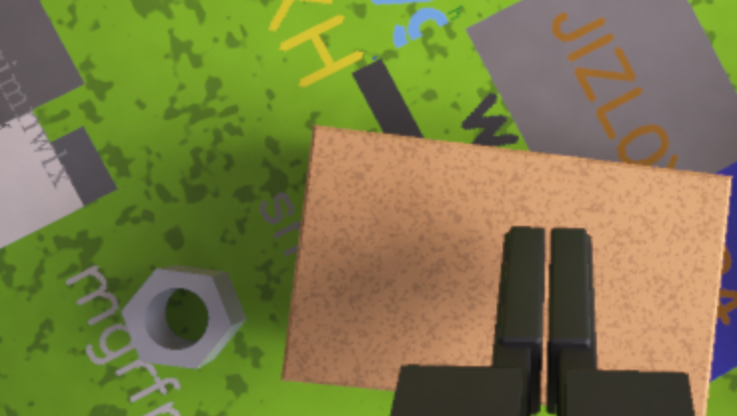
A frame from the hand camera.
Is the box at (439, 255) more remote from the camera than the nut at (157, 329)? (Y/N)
N.
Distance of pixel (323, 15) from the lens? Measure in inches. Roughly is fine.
7 inches.
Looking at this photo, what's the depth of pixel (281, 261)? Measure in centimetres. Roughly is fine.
18 centimetres.
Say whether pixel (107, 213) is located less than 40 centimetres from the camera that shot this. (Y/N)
Y.
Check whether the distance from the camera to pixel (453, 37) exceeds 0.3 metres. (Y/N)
N.
